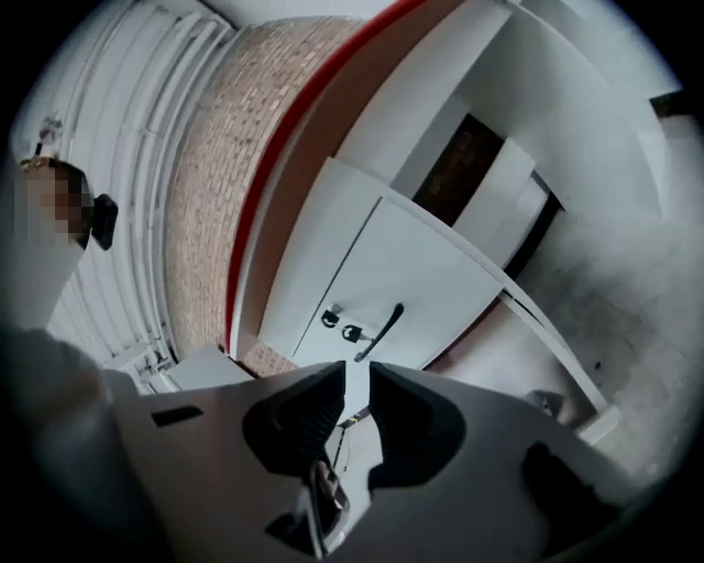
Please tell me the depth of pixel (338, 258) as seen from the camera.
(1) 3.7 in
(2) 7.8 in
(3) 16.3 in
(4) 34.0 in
2
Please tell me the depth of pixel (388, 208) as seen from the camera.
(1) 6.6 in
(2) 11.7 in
1
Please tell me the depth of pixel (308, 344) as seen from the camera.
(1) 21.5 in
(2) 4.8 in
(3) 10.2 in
3
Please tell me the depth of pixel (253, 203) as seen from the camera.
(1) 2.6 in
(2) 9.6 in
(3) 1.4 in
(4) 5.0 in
4
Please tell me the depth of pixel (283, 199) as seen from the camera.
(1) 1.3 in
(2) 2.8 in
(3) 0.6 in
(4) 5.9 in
4
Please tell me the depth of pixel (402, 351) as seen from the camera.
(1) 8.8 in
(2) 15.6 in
1
